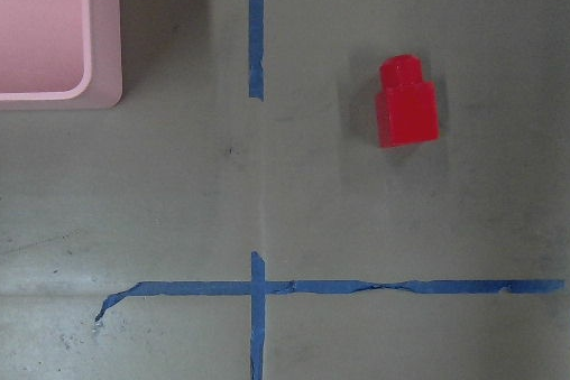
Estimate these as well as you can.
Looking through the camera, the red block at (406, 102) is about 32.9 cm away.
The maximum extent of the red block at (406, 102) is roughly 5.8 cm.
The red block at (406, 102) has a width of 3.9 cm.
